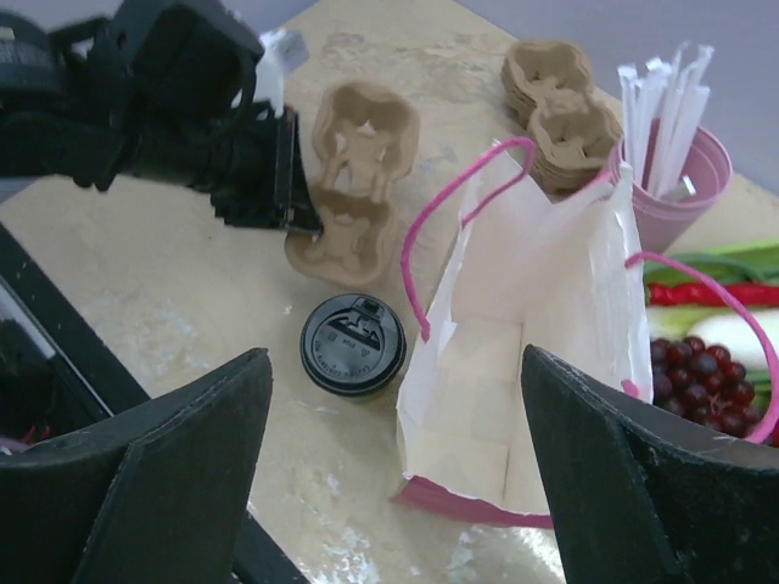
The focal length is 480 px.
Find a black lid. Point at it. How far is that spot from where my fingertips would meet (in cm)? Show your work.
Where the fingertips would meet: pixel (394, 357), depth ≈ 14.9 cm
Black lid: pixel (353, 340), depth ≈ 39.9 cm
Ahead = object depth - fingertip depth = 39.9 - 14.9 = 25.0 cm
Right of the fingertips ≈ -3.6 cm
Down from the fingertips ≈ 1.6 cm
Total distance = √(ahead² + right² + down²) = √(25.0² + (-3.6)² + 1.6²) = 25.3 cm
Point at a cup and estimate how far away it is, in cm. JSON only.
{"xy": [661, 219], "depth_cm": 43.6}
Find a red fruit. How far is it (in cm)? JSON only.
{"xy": [718, 352], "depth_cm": 41.3}
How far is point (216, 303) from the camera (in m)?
0.54
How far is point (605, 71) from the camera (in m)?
0.67
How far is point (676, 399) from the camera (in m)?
0.41
